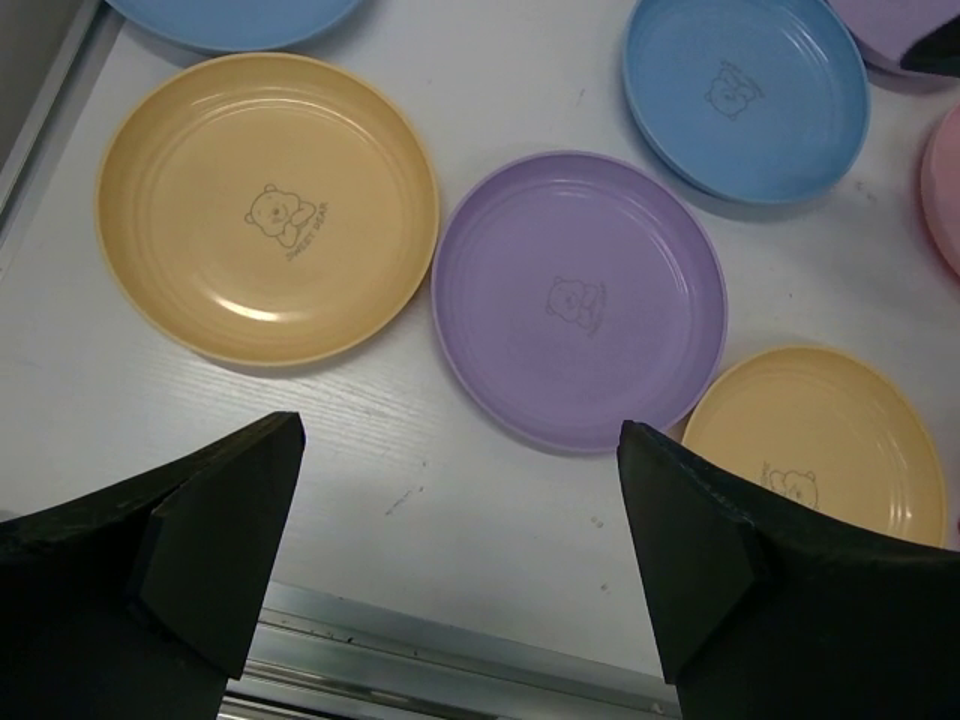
The gap from the gripper tips to the purple plate at pixel (581, 293) is around 27.2 centimeters.
Aligning the TCP with the yellow-orange plate at pixel (267, 203) requires a shift to the left.
Looking through the camera, the yellow-orange plate at pixel (267, 203) is about 37.4 centimeters away.
